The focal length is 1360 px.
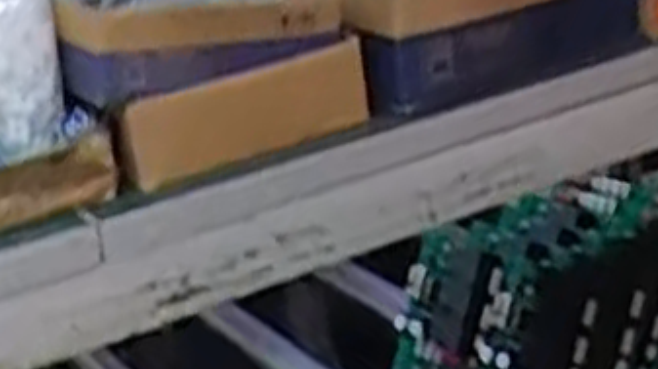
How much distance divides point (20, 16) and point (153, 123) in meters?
0.079

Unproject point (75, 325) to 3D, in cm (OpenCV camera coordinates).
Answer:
(-11.7, 6.4, 63.1)

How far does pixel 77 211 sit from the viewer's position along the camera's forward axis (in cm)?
63.9

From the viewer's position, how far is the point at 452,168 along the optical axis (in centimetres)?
71.6

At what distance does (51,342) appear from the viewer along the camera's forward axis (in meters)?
0.628

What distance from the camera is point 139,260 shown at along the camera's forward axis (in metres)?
0.636

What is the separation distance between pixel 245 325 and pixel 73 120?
32.51 inches

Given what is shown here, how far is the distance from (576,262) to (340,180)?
41.5 cm

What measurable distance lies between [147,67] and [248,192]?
7.6cm

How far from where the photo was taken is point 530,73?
73.6 cm

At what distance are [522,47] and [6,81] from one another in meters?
0.270

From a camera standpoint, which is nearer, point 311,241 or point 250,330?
point 311,241

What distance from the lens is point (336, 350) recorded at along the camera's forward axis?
1.810m

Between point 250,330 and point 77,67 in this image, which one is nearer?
point 77,67

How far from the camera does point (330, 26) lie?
678 mm

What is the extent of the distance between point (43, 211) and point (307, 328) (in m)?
1.191

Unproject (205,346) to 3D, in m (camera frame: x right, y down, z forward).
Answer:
(-0.160, 0.210, 1.782)

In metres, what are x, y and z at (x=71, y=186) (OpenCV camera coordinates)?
(-0.120, 0.001, 0.633)

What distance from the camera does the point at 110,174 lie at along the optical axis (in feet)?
2.098

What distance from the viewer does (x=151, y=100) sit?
63.1cm

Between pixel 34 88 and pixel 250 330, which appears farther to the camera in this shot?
pixel 250 330
